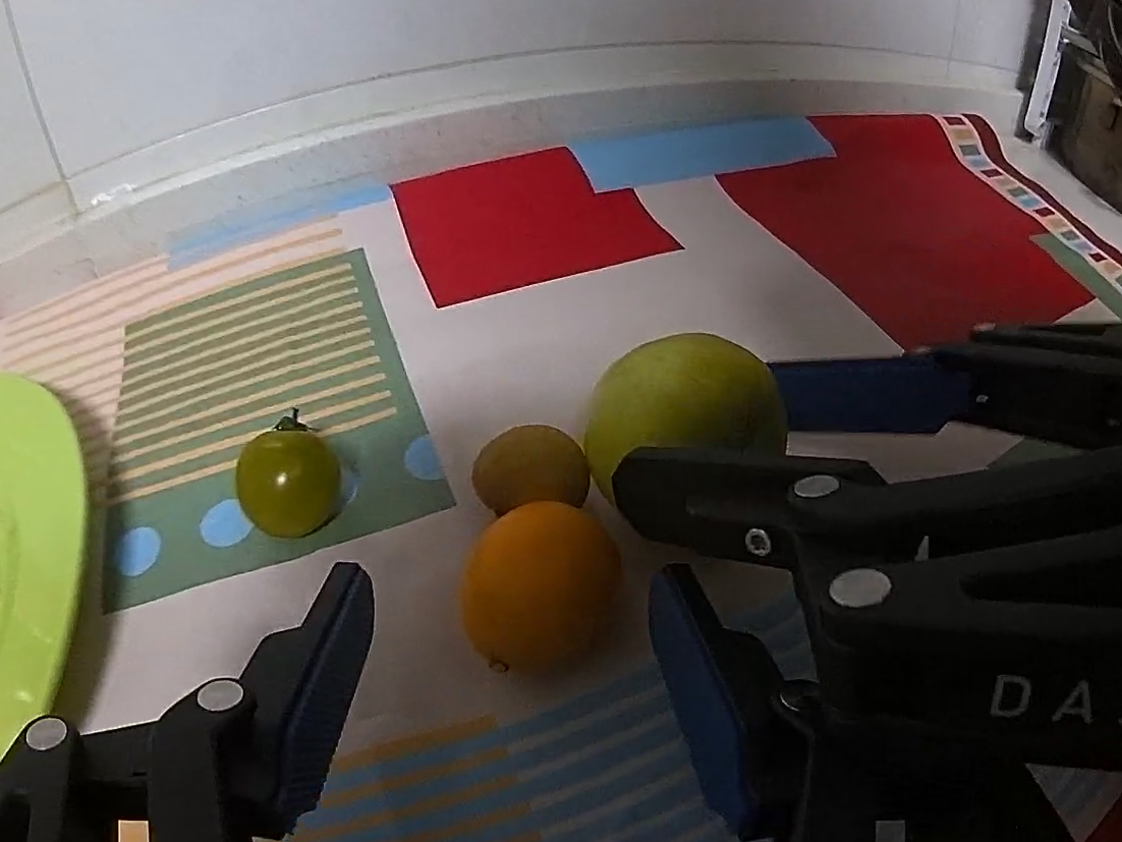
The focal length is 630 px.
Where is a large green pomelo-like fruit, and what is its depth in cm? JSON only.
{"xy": [685, 401], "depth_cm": 12.3}
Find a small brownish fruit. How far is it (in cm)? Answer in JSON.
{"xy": [530, 467], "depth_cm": 14.3}
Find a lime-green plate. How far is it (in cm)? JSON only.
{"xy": [7, 438], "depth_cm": 16.7}
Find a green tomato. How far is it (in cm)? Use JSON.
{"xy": [288, 485], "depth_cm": 14.6}
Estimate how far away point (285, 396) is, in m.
0.194
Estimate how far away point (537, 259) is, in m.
0.237
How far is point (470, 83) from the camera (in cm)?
26.3
